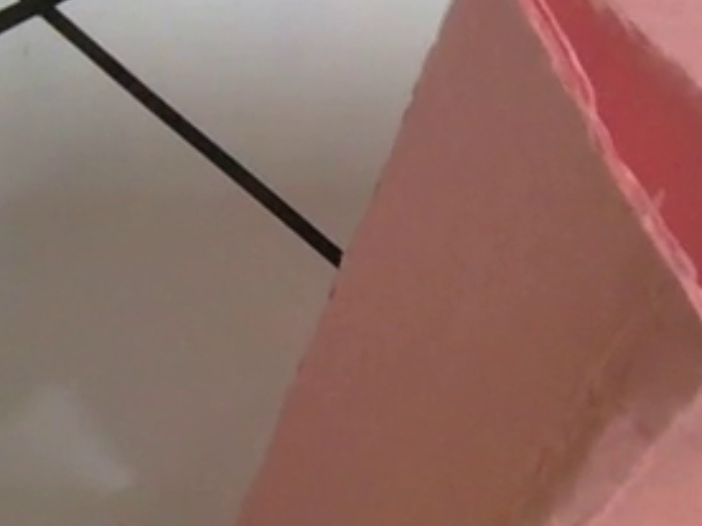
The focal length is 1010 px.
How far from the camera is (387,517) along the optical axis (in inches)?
3.50

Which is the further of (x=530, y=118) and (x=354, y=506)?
(x=354, y=506)

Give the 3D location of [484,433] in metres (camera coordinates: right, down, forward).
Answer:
(0.010, 0.013, 0.076)

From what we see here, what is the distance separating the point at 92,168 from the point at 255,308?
0.036 metres

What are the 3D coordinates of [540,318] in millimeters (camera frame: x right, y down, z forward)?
(13, 4, 70)

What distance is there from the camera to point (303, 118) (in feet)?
0.659

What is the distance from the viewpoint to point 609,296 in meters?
0.064

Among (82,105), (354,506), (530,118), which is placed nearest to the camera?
(530,118)

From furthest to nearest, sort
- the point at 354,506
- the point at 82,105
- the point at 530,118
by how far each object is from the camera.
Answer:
the point at 82,105 > the point at 354,506 > the point at 530,118

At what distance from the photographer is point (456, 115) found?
8.3 cm

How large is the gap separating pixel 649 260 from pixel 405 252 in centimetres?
3.2

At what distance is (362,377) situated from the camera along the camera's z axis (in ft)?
0.318

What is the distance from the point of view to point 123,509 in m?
0.146

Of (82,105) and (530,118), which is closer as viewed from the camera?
(530,118)

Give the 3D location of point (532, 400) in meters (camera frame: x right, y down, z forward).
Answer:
(0.013, 0.010, 0.070)

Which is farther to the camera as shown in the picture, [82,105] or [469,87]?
[82,105]

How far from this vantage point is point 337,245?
0.612ft

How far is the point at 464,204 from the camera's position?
8.1 centimetres

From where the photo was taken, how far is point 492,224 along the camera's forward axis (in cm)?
7.7

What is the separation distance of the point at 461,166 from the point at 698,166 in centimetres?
2.2

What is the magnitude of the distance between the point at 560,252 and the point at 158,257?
11.2 cm

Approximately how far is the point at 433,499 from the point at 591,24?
0.039 m
